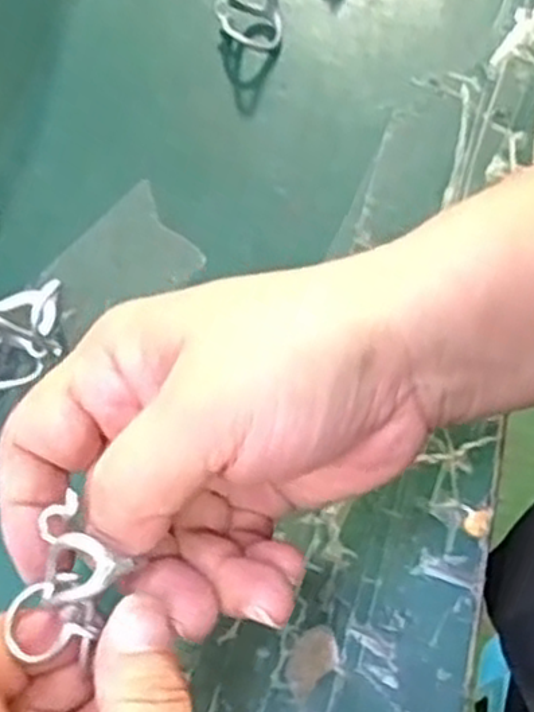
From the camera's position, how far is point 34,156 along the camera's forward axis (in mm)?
393

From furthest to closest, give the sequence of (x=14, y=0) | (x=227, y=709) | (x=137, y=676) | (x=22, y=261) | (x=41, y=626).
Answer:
(x=14, y=0)
(x=22, y=261)
(x=227, y=709)
(x=41, y=626)
(x=137, y=676)

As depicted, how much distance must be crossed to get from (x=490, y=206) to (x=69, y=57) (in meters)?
0.22

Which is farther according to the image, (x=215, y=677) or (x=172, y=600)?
(x=215, y=677)

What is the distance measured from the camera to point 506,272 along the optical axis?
241mm

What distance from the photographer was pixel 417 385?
23.9cm

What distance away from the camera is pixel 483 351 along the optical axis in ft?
0.80

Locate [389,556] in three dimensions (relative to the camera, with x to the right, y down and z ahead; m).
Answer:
(0.039, 0.065, 0.295)

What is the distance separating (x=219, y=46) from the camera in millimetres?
398

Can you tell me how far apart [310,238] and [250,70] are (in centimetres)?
7.6

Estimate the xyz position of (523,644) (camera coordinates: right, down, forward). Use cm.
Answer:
(8.2, 9.2, 28.6)

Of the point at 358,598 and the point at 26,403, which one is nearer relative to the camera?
the point at 26,403

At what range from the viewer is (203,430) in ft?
0.71

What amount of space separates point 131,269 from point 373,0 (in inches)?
5.91

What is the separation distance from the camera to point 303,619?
0.29 meters

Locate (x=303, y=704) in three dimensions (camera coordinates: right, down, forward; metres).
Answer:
(0.010, 0.106, 0.275)

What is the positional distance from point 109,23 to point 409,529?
24.8cm

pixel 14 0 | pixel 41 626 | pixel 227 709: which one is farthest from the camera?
pixel 14 0

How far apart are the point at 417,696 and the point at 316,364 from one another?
11.9 centimetres

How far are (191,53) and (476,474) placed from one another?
0.21m

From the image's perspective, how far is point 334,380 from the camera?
8.71 inches

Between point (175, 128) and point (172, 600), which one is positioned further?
point (175, 128)

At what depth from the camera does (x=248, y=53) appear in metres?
0.39
